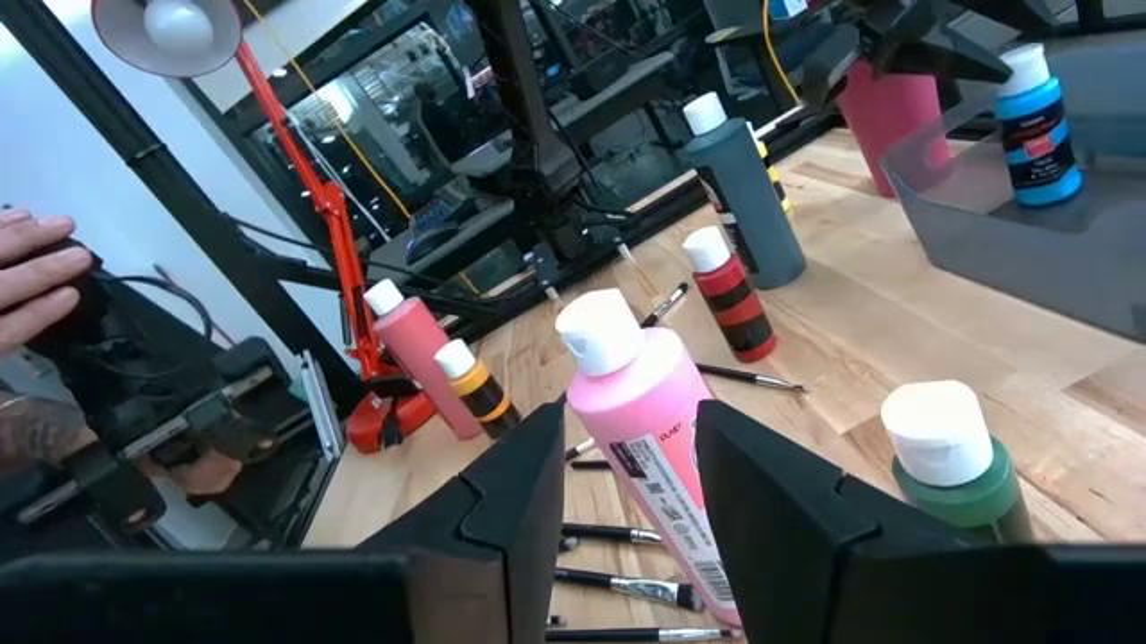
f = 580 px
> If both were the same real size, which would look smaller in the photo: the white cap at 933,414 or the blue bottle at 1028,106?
The blue bottle.
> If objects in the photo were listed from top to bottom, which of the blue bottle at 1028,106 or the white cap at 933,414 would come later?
The white cap.
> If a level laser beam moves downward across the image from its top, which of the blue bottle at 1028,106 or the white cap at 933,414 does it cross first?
The blue bottle.
